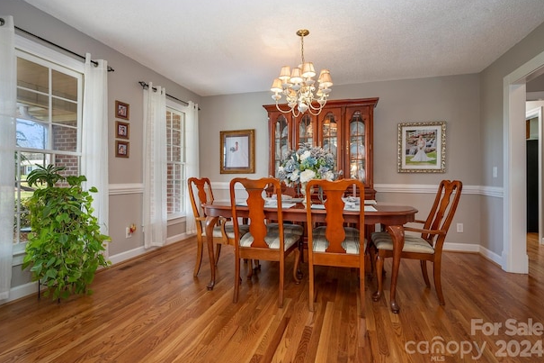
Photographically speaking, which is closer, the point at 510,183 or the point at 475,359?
the point at 475,359

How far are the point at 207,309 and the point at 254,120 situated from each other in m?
3.24

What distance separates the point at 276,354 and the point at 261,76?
134 inches

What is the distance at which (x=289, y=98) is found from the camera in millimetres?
2741

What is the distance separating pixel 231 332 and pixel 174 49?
295 centimetres

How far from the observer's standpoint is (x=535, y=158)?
4.67m

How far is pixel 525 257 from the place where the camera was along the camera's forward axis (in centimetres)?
282

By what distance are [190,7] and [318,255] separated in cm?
232

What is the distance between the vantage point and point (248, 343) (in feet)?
5.33

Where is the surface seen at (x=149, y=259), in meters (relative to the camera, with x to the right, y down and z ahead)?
(-1.49, 0.96, 3.29)

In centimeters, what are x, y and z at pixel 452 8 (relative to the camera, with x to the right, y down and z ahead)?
(153, -146, 222)

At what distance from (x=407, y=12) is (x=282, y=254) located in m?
2.32

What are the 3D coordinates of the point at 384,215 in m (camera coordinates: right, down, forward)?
(0.85, 0.26, 2.00)

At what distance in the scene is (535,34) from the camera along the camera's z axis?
98.7 inches

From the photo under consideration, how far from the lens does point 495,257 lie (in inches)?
125

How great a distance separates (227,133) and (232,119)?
0.89ft

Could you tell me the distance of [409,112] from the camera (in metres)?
3.88

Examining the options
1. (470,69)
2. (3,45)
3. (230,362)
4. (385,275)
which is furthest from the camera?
(470,69)

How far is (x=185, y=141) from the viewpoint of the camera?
14.8ft

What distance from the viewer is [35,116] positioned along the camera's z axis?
2425mm

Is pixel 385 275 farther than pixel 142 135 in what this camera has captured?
No

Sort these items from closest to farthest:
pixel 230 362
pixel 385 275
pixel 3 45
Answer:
pixel 230 362, pixel 3 45, pixel 385 275

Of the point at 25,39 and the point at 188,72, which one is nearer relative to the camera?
the point at 25,39
